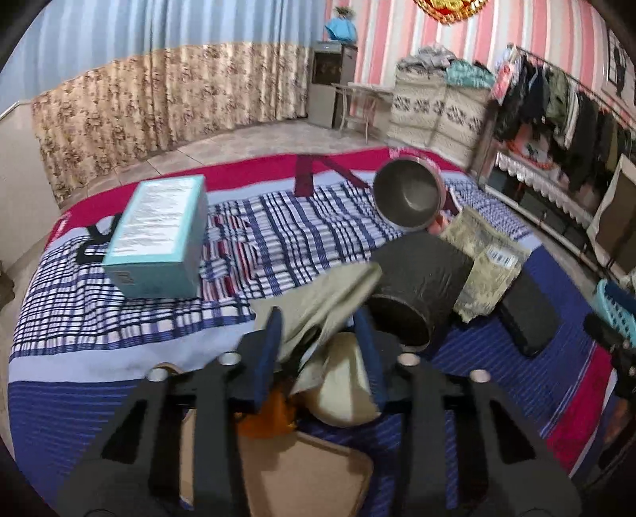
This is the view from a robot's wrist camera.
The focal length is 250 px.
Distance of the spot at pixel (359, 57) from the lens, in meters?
2.022 m
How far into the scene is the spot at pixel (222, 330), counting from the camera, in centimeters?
15.2 cm
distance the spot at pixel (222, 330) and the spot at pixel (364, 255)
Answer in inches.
5.5 in
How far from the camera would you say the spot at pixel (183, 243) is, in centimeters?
15.2 cm
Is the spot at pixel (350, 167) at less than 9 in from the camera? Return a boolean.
false
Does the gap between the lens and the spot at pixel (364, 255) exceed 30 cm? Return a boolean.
false
